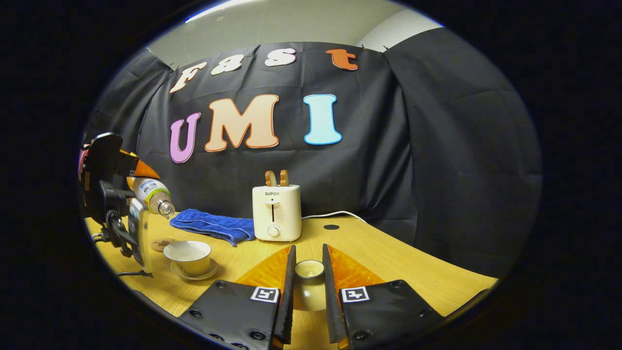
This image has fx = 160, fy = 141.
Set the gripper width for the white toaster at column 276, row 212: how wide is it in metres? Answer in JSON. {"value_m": 0.137}
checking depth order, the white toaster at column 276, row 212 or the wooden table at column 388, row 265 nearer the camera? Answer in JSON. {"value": "wooden table"}
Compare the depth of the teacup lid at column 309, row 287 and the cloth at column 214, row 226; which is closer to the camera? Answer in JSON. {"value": "teacup lid"}
